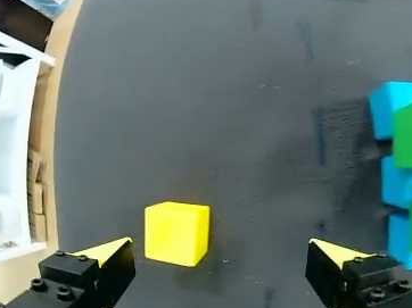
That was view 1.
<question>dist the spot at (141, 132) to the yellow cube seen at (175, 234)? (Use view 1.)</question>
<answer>78 mm</answer>
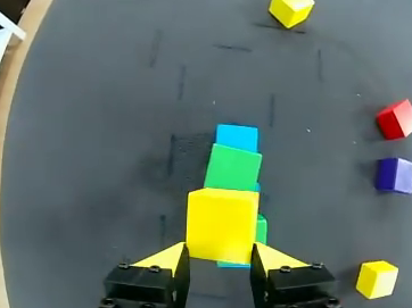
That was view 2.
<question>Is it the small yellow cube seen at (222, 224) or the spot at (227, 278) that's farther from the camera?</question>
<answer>the spot at (227, 278)</answer>
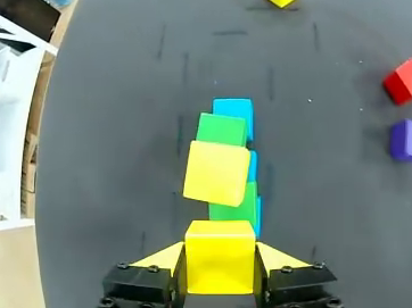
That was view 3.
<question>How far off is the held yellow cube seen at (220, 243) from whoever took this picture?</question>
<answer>100 mm</answer>
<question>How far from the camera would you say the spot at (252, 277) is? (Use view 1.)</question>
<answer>137 mm</answer>
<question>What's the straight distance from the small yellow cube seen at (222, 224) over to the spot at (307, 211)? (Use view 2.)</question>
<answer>124 mm</answer>
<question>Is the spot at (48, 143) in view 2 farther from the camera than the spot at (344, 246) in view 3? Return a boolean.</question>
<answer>true</answer>
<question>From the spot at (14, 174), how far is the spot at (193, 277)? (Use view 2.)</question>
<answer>227 mm</answer>
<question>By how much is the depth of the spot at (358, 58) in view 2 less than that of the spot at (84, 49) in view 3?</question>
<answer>63 mm</answer>
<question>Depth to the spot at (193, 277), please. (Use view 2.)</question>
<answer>195 mm</answer>
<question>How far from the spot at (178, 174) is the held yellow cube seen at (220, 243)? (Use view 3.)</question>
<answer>127 mm</answer>
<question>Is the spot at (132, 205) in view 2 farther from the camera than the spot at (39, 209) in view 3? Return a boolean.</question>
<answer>false</answer>
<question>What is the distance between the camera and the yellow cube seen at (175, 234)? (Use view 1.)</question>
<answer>121 mm</answer>
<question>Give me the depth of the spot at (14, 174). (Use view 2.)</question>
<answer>209 mm</answer>
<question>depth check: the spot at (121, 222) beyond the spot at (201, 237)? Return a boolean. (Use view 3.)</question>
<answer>true</answer>
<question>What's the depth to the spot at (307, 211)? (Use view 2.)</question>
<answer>196 mm</answer>
